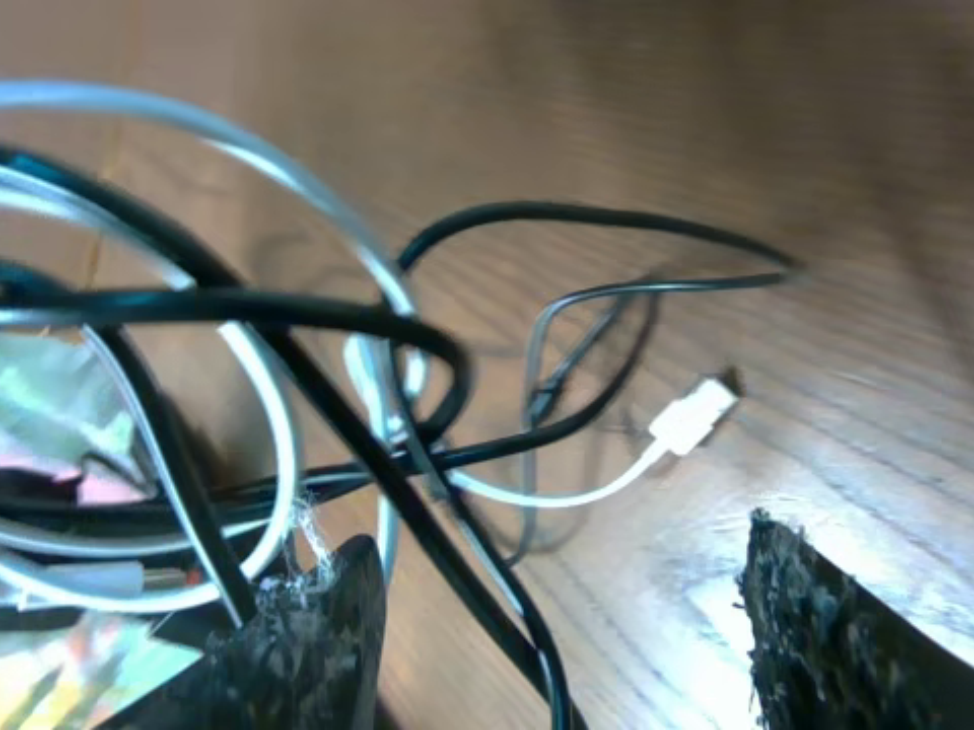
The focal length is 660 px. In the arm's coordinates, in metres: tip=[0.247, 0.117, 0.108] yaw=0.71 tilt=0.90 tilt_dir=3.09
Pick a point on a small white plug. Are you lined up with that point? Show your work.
Small white plug: pixel (688, 416)
Where the gripper would land, going straight down: (837, 535)
Error right in the picture: about -0.046 m
Error up in the picture: about 0.034 m
Picture right, in the arm's axes = (cos(yaw), sin(yaw)) = (cos(0.71), sin(0.71)) = (0.758, 0.652)
Picture up, in the arm's axes = (-sin(yaw), cos(yaw)) = (-0.652, 0.758)
Move = error right * picture right + error up * picture up = -0.046 * (0.758, 0.652) + 0.034 * (-0.652, 0.758) = (-0.057, -0.004) m
New position = tip + move = (0.247, 0.117) + (-0.057, -0.004) = (0.190, 0.113) m
Length of the move = sqrt((-0.057)^2 + (-0.004)^2) = 0.057 m
Lined up (within 0.02 m)? 0.057 >= 0.02, so no
